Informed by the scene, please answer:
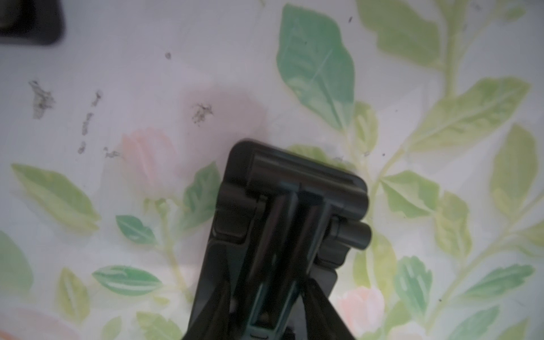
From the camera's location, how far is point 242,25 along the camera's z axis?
7.9 centimetres

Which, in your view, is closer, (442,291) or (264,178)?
(264,178)

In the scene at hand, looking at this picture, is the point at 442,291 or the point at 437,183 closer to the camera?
the point at 437,183

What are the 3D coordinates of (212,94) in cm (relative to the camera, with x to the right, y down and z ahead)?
(-2.5, -3.5, 8.6)

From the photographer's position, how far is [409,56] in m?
0.085

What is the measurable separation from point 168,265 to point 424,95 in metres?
0.156

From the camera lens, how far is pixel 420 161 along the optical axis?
0.099m

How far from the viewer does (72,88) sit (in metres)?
0.082

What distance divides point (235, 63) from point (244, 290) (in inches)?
3.64

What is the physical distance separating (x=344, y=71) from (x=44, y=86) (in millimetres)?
131

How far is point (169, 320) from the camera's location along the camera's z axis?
11.9 centimetres

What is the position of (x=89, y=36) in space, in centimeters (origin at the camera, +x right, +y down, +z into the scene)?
(-7.2, -5.4, 7.7)

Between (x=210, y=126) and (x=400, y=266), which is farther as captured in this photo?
(x=400, y=266)

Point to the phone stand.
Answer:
(294,176)

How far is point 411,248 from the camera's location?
11.4cm

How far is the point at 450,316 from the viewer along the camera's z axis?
131mm

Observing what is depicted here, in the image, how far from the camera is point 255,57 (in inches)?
3.25

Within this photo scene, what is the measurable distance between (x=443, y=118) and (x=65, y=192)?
0.190 m
